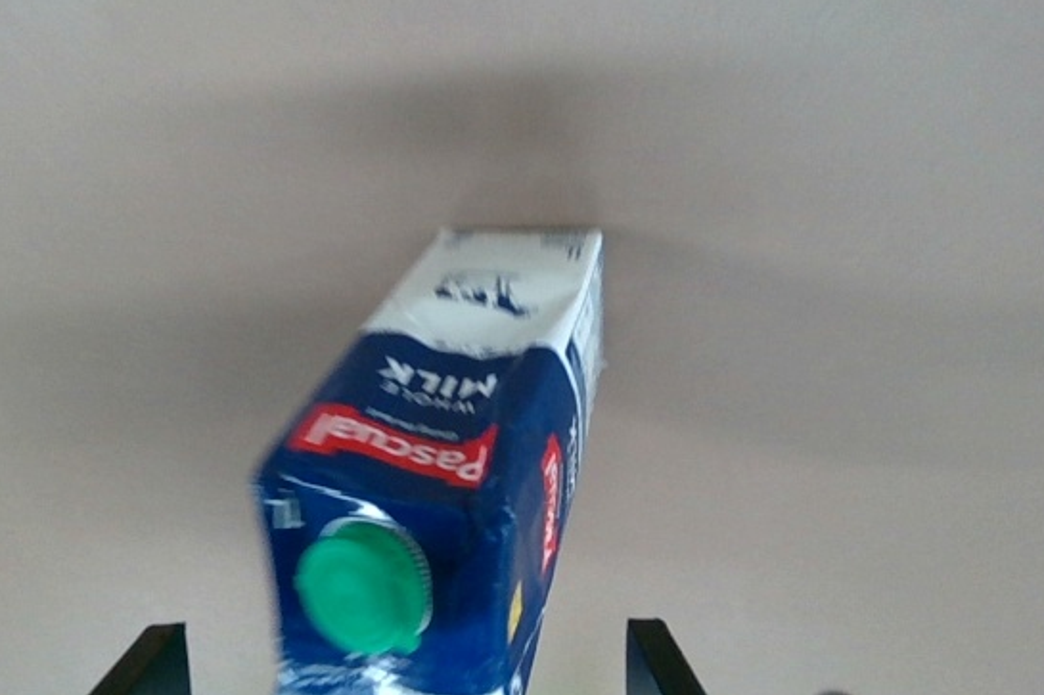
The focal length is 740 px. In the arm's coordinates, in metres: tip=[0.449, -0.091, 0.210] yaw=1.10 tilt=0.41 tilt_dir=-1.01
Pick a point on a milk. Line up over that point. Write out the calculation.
Milk: at (443, 525)
Spot straight below the gripper: (414, 614)
Offset right in the picture ~ 0.004 m
Offset up in the picture ~ 0.018 m
Picture right, in the arm's axes = (cos(yaw), sin(yaw)) = (cos(1.10), sin(1.10)) = (0.454, 0.891)
Picture up, in the arm's axes = (-sin(yaw), cos(yaw)) = (-0.891, 0.454)
Move = offset right * picture right + offset up * picture up = 0.004 * (0.454, 0.891) + 0.018 * (-0.891, 0.454) = (-0.014, 0.012) m
Goal = tip + move = (0.449, -0.091) + (-0.014, 0.012) = (0.435, -0.079) m
Distance to move = sqrt((-0.014)**2 + 0.012**2) = 0.018 m
Lined up before the move (within 0.02 m)? 0.018 < 0.02, so yes
